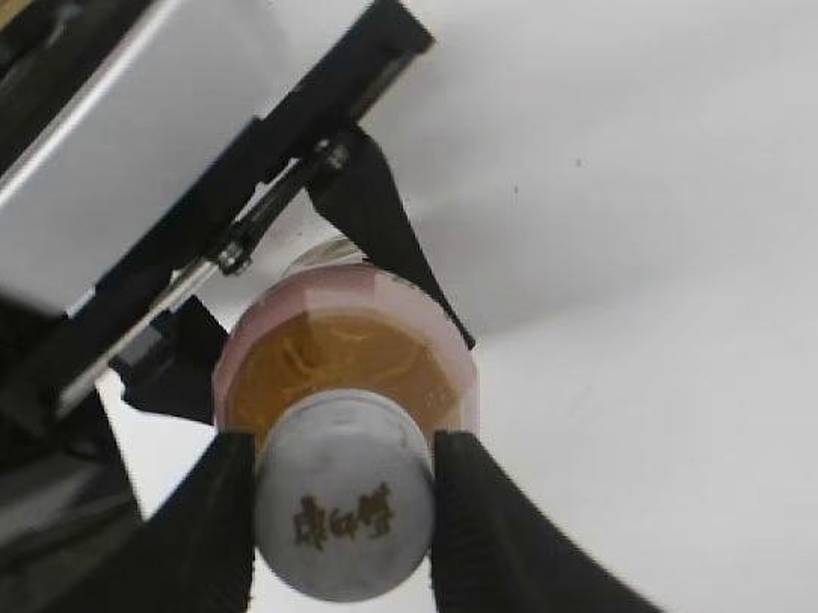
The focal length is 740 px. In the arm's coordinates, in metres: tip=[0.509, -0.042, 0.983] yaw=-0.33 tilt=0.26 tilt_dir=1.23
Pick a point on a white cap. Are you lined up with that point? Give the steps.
White cap: at (343, 514)
Going straight down, the gripper lands at: (346, 490)
Offset right in the picture: about 0.000 m
Offset up in the picture: about 0.001 m
Picture right, in the arm's axes = (cos(yaw), sin(yaw)) = (cos(-0.33), sin(-0.33)) = (0.946, -0.324)
Picture up, in the arm's axes = (-sin(yaw), cos(yaw)) = (0.324, 0.946)
Move = offset right * picture right + offset up * picture up = 0.000 * (0.946, -0.324) + 0.001 * (0.324, 0.946) = (0.000, 0.001) m
Goal = tip + move = (0.509, -0.042) + (0.000, 0.001) = (0.509, -0.041) m
Distance to move = sqrt(0.000^2 + 0.001^2) = 0.001 m
Lined up (within 0.02 m)? 0.001 < 0.02, so yes
